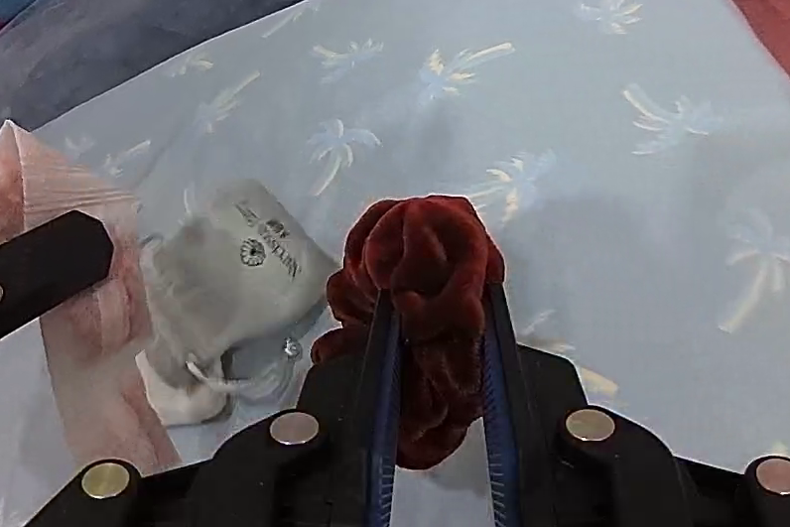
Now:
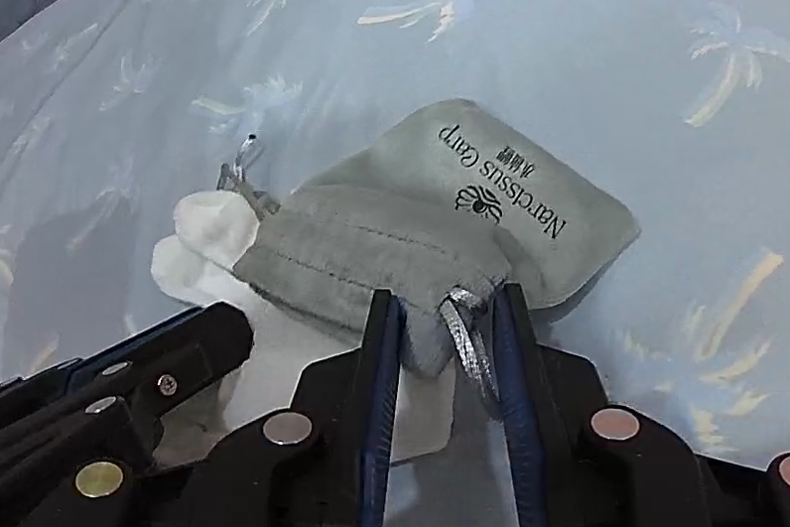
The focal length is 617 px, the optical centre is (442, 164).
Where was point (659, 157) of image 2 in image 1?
[697, 361]
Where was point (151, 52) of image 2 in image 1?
[216, 191]
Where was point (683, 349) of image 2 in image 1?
hidden
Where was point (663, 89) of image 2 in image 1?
[703, 297]
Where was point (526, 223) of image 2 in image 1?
hidden
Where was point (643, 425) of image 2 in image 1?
on the gripper
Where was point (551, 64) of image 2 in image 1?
[608, 265]
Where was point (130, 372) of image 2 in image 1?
moved
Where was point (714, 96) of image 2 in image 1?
[744, 305]
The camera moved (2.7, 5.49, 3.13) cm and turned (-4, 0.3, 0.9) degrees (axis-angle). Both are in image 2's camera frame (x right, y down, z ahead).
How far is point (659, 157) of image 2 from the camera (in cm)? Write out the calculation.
Same point in image 1: (697, 361)
Lens distortion: too large to triangulate
Estimated depth ≈ 16.5 cm
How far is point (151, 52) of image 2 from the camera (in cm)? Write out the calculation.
Same point in image 1: (216, 191)
Lens distortion: too large to triangulate
Estimated depth ≈ 30.2 cm
